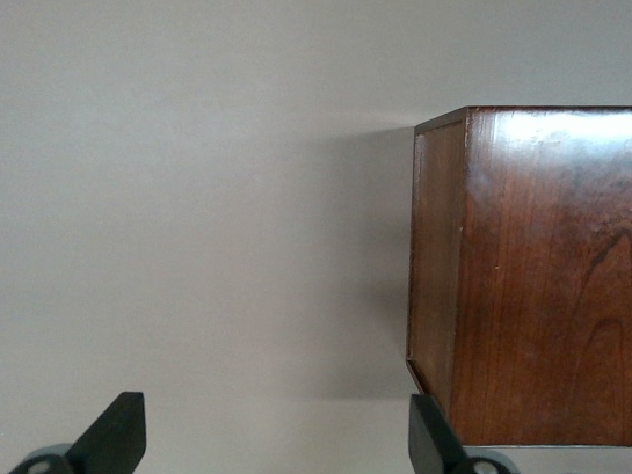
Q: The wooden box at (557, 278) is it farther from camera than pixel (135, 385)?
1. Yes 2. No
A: 2. No
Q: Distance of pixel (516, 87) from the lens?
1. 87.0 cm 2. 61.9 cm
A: 2. 61.9 cm
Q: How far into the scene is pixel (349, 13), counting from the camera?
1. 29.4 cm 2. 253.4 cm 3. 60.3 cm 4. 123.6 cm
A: 3. 60.3 cm
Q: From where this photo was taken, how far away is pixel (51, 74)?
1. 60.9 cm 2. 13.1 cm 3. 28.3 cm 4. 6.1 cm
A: 1. 60.9 cm
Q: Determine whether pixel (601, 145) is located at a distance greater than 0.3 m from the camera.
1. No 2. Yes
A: 2. Yes
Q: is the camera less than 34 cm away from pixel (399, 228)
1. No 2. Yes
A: 1. No
